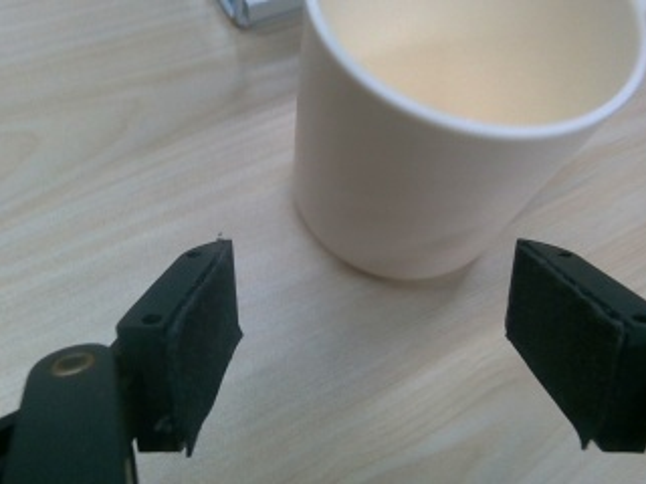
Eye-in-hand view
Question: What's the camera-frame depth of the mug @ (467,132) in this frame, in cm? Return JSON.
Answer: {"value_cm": 9.0}

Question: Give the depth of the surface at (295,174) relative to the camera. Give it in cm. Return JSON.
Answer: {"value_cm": 16.0}

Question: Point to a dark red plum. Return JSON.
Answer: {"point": null}

